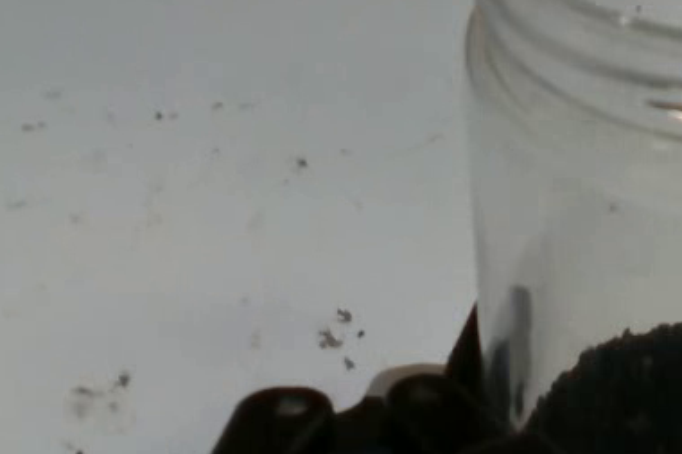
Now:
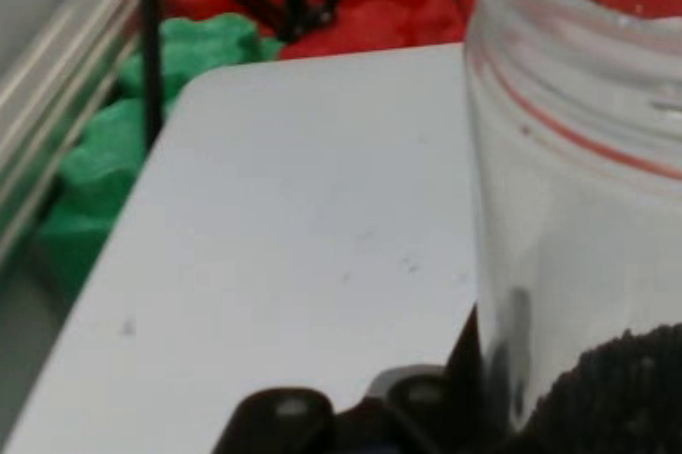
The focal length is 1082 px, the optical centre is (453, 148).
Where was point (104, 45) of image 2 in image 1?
out of view
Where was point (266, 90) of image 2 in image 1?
out of view
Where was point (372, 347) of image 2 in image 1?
out of view
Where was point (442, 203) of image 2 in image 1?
out of view
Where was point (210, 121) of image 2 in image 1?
out of view
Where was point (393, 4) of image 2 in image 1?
out of view
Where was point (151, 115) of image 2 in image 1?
out of view
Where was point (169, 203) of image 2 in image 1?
out of view
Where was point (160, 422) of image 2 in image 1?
out of view
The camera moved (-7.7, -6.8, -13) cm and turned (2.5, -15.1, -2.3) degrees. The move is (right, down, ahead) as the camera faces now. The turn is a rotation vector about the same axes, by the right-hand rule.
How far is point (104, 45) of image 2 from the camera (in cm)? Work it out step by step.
Same point in image 1: out of view, so can't triangulate
Estimated depth ≈ 102.4 cm
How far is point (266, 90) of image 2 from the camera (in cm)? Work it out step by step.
Same point in image 1: out of view, so can't triangulate
Estimated depth ≈ 82.8 cm
